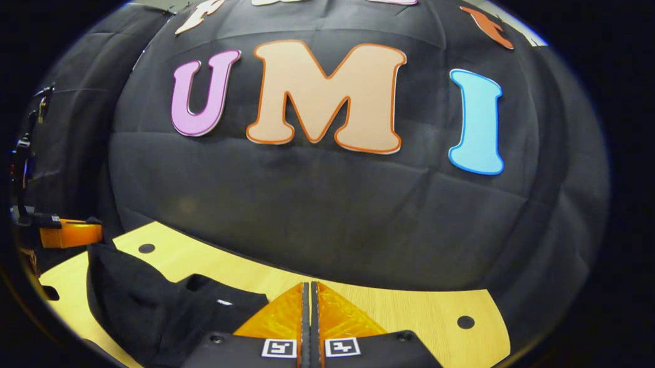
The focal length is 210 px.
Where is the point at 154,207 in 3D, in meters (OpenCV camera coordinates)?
(-0.622, 0.073, 0.549)

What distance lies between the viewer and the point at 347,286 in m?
0.42

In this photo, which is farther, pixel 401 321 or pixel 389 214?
pixel 389 214

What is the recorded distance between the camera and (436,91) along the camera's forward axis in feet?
1.41

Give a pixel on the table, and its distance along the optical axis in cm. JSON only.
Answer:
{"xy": [423, 320], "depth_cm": 30.6}

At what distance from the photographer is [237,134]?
1.644 ft

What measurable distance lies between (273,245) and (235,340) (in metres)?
0.49

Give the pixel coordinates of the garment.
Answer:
(160, 320)

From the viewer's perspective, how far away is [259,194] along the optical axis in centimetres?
50.9

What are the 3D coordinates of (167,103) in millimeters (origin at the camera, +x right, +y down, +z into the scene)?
(-508, -331, 484)

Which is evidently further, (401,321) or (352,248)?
(352,248)

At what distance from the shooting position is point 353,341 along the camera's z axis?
61 millimetres

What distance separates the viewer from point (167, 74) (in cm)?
46.2

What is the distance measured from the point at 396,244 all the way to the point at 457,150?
0.30 m

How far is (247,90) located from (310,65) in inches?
7.15

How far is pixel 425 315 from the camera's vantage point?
321mm

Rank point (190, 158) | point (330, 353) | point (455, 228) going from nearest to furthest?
point (330, 353) < point (455, 228) < point (190, 158)

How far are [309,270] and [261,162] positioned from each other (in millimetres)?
349

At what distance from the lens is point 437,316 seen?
1.027 feet
